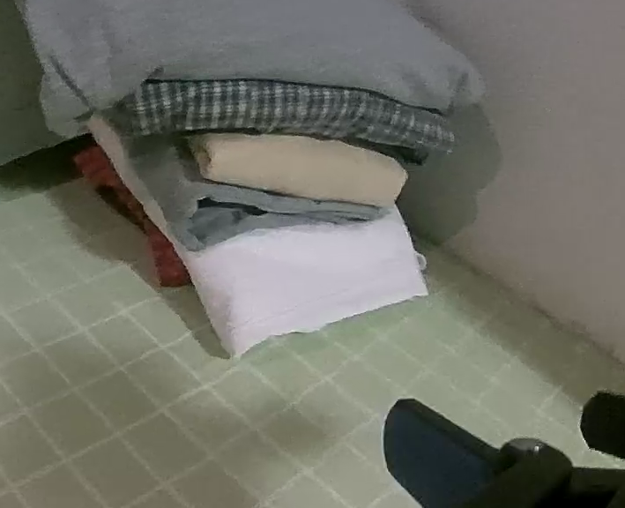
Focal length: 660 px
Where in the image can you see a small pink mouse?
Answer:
No small pink mouse visible
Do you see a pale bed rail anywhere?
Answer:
No
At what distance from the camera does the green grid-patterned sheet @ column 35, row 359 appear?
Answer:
Approx. 430 millimetres
